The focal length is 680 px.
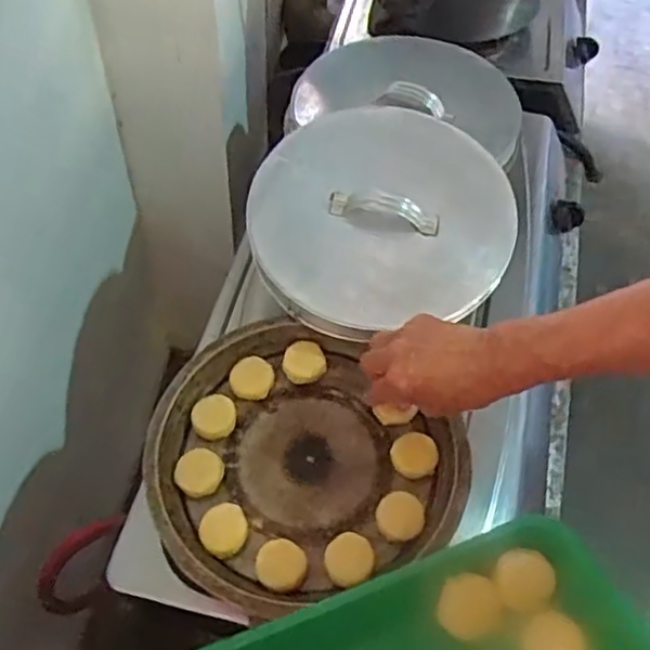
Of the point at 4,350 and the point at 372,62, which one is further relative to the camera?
the point at 4,350

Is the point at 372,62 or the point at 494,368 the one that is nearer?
the point at 494,368

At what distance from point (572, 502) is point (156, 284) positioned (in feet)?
2.826

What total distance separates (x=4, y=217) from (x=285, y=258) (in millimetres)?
668

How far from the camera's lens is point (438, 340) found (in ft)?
1.713

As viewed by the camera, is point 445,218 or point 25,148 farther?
point 25,148

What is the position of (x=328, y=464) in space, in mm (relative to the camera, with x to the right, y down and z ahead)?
(3, 120, 587)

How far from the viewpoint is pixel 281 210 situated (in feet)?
2.163

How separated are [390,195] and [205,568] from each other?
0.365 m

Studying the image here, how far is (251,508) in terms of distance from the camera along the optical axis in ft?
1.876

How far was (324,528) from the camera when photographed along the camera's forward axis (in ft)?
1.844

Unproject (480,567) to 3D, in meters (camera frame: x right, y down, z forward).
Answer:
(0.100, 0.155, 0.438)

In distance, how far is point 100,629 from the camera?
640mm

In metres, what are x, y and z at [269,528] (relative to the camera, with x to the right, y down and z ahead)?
(-0.046, 0.167, 0.562)

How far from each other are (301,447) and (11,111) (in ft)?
2.423

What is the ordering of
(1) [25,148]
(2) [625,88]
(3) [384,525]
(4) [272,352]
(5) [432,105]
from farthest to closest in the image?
(2) [625,88]
(1) [25,148]
(5) [432,105]
(4) [272,352]
(3) [384,525]

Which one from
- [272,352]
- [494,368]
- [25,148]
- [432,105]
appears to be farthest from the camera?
[25,148]

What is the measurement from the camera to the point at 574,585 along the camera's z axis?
42.9 cm

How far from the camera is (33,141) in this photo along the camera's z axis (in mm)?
1034

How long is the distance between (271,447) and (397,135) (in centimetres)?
32.6

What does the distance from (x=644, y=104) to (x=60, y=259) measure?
1.472 metres

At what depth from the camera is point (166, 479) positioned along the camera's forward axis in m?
0.569

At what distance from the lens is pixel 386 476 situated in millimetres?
586
